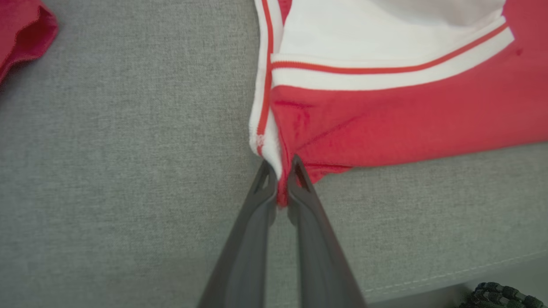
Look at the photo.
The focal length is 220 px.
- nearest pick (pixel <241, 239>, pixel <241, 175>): pixel <241, 239>
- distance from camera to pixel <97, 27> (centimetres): 12
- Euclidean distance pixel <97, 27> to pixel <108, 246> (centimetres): 13
